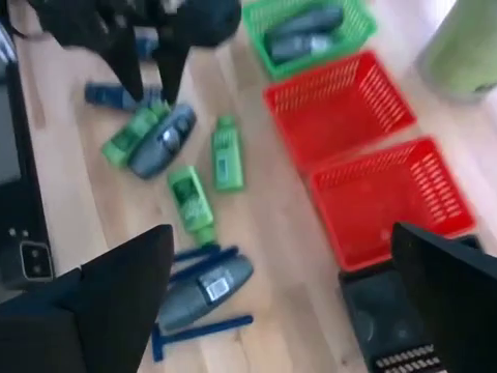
**Would the red basket at x=339, y=107 be right of centre in a horizontally flipped copy of this image?
Options: yes | no**
no

**For the quickest grab of the red basket at x=339, y=107, should the gripper parked at the right or left edge of the picture be used?
Options: left | right**
right

